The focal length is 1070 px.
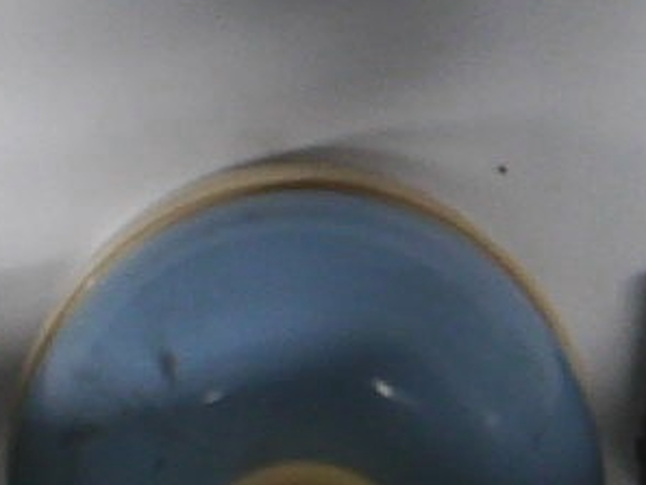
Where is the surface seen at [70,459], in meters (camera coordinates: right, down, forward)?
(-0.021, 0.018, 0.091)

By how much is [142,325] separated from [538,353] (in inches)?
1.35

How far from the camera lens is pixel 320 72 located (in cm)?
11.5

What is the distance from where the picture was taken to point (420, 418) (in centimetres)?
8.9

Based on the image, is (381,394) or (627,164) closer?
(381,394)

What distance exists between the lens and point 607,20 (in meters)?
0.116

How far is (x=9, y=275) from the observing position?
0.381ft

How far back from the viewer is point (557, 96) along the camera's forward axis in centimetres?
11.6

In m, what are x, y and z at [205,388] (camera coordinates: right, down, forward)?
(-0.010, 0.012, 0.088)

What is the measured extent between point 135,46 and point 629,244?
58 mm

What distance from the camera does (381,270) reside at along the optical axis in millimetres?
92

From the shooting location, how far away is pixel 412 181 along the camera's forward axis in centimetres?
11.7

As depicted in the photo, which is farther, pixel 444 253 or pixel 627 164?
pixel 627 164

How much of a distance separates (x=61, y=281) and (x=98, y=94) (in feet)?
0.068

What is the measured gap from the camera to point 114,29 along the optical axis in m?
0.113

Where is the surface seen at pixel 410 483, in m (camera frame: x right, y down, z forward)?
(0.007, 0.019, 0.088)

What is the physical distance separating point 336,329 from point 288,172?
0.028 meters

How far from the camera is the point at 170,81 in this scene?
0.114 metres

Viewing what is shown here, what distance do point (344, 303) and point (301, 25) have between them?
0.124 feet
